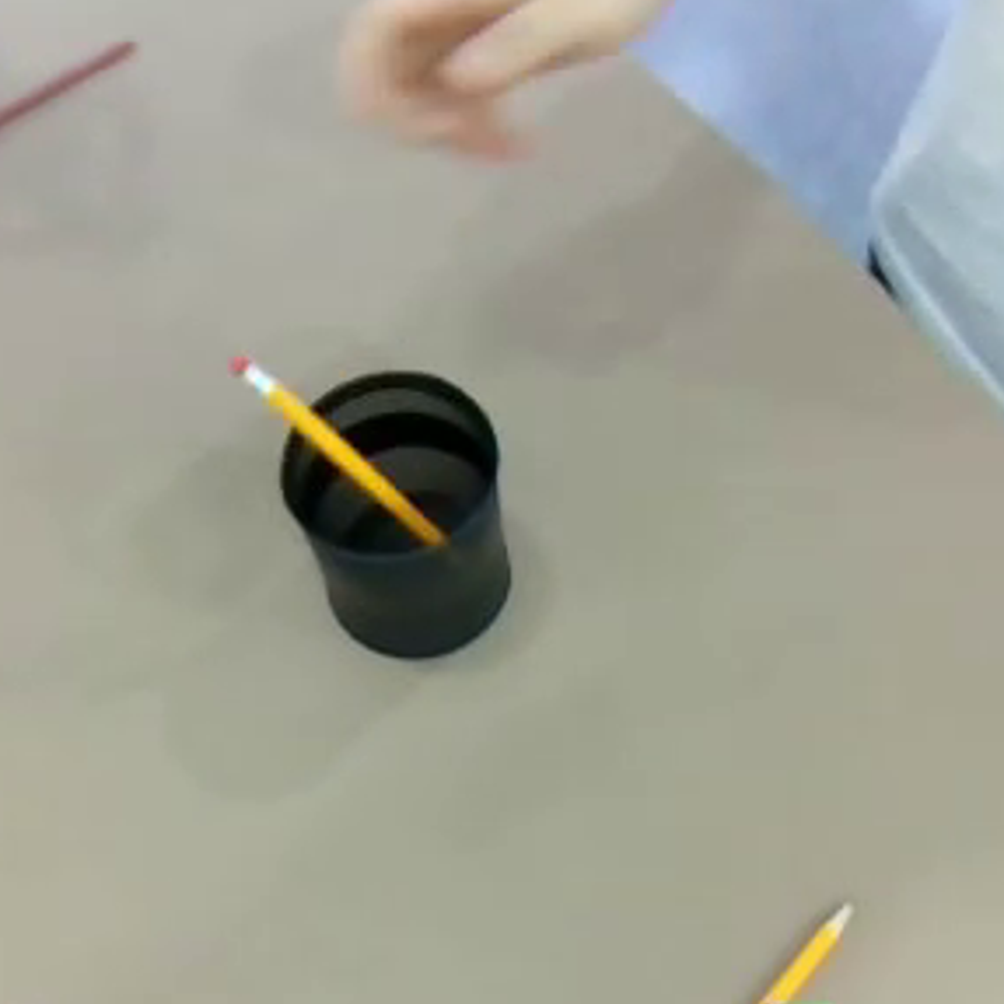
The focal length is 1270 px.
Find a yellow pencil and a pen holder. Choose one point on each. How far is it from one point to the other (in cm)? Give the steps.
Yellow pencil: at (820, 946), depth ≈ 47.5 cm
Pen holder: at (407, 596), depth ≈ 49.2 cm
Difference across the image ≈ 21.3 cm
Depth difference = 49.2 - 47.5 = 1.7 cm
Distance = √(difference across the image² + depth difference²) = √(21.3² + 1.7²) = 21.4 cm
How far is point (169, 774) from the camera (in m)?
0.542
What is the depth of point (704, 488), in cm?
55.9
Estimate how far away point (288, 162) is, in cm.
66.2
